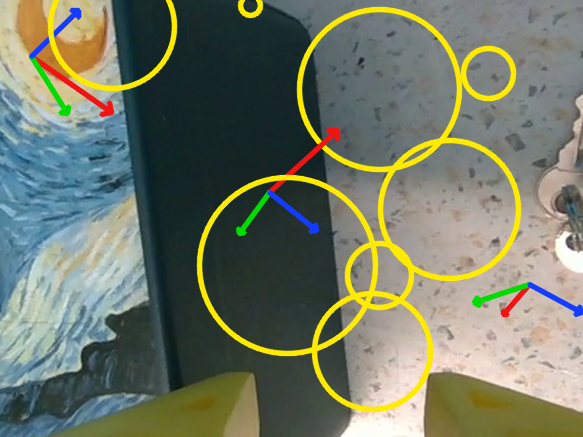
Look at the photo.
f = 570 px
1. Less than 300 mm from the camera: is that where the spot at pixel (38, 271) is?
yes
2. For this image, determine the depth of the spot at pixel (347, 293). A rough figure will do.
about 158 mm
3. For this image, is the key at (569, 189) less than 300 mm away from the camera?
yes
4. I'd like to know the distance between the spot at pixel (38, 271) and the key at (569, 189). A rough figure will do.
about 113 mm
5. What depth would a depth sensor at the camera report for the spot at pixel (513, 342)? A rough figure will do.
about 139 mm
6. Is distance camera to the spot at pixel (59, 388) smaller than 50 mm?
no
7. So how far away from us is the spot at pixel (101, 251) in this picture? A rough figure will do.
about 93 mm
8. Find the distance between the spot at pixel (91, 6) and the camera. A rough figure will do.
about 88 mm
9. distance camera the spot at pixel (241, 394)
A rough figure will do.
about 85 mm
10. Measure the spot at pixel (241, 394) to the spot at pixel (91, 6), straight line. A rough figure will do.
about 63 mm
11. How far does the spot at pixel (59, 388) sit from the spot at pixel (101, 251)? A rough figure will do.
about 28 mm
